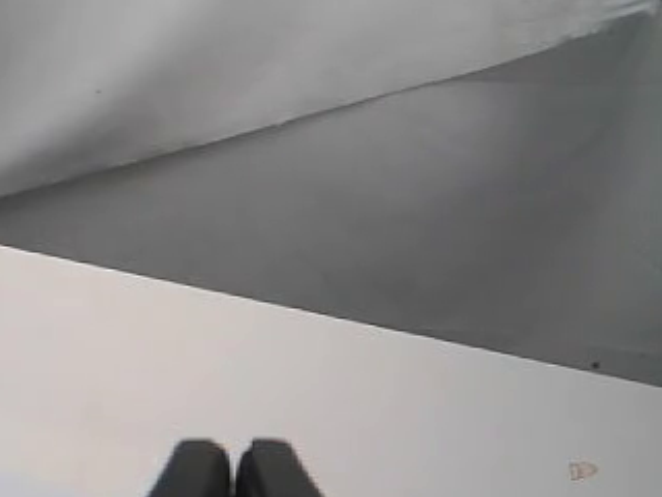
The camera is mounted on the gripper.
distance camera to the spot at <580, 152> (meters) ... 0.929
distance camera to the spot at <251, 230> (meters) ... 1.001
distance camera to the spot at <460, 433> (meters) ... 0.620
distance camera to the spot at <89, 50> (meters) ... 0.947
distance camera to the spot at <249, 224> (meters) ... 0.998
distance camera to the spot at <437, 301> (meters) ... 1.001
